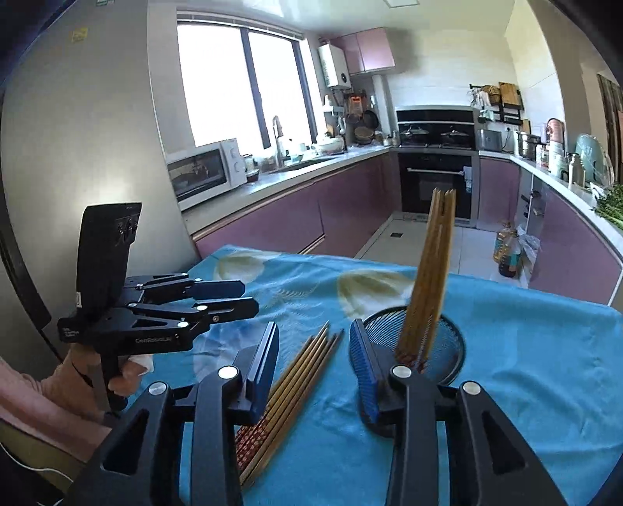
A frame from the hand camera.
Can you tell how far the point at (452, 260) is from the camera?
Depth: 164.0 cm.
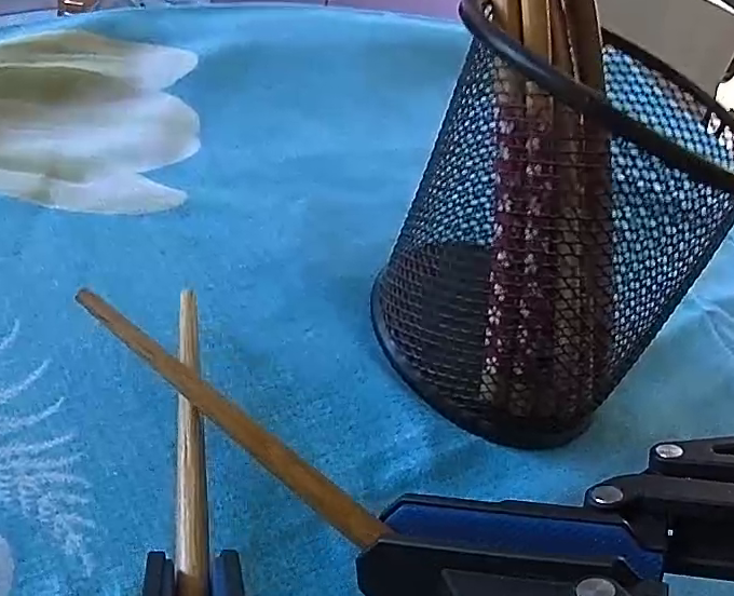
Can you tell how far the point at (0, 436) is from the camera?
Depth: 13.2 cm.
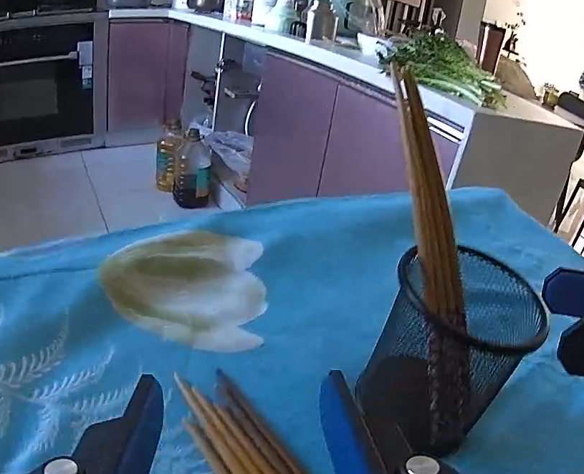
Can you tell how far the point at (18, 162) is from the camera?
Depth: 201.6 cm.
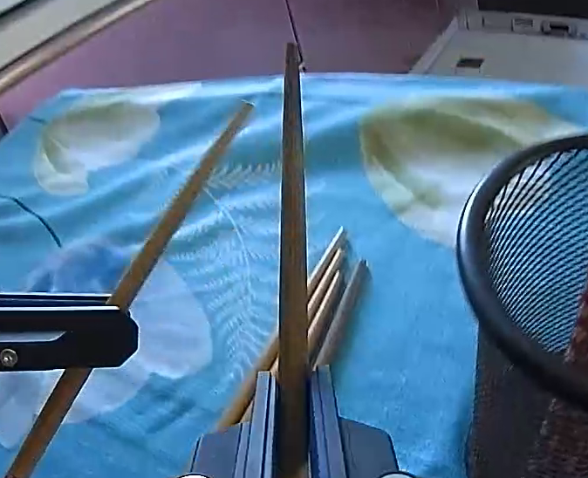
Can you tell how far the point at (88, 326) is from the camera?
Depth: 14.5 cm.
